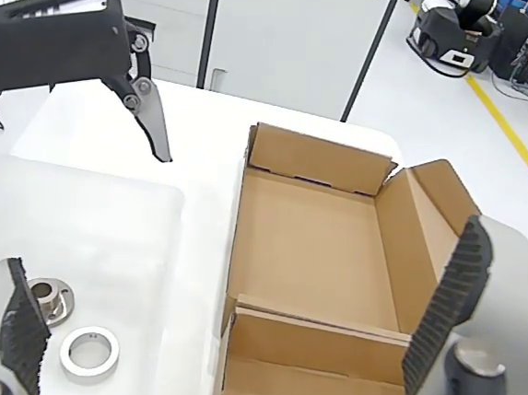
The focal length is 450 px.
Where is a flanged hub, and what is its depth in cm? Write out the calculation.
Location: (53, 298)
Edge pixels: (45, 278), (65, 319)
Size in pixels = sqrt((65 - 45)**2 + (319 - 278)**2) = 46 px
Actual size ~ 4.3 cm
Distance = focal length * actual size / size in pixels = 450 * 4.3 / 46 = 42.1 cm
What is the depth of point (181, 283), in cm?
48.0
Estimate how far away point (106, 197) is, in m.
0.453
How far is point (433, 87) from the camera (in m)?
3.087
